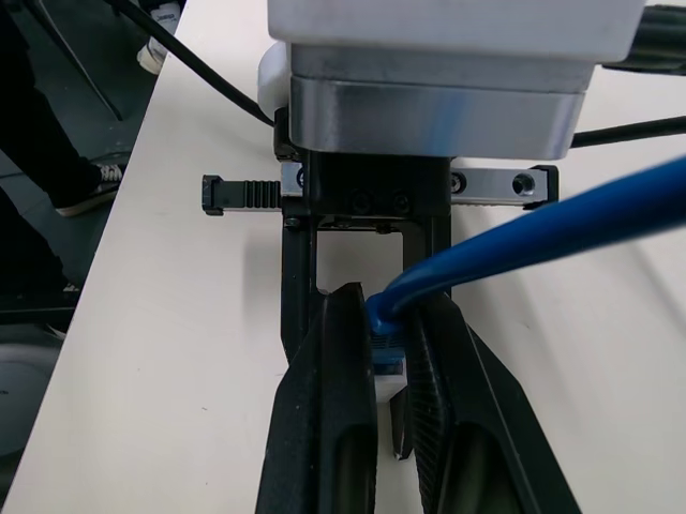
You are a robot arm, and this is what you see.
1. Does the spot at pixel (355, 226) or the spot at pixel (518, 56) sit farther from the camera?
The spot at pixel (355, 226)
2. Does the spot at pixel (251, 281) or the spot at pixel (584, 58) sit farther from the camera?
The spot at pixel (251, 281)
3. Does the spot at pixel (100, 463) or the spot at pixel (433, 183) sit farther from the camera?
The spot at pixel (100, 463)
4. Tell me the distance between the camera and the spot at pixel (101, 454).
140 mm
